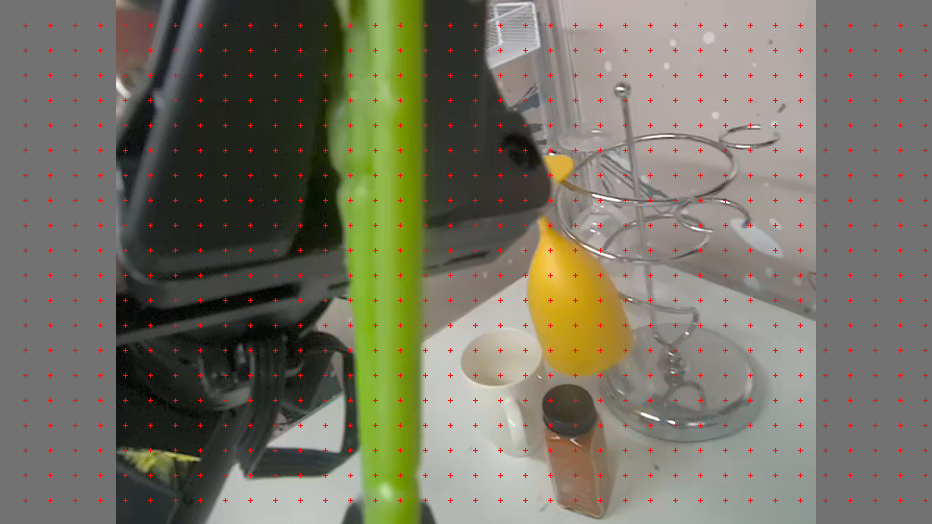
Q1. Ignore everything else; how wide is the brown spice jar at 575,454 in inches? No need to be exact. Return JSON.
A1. {"answer_in": 2}

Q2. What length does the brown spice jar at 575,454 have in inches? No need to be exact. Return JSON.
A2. {"answer_in": 4}

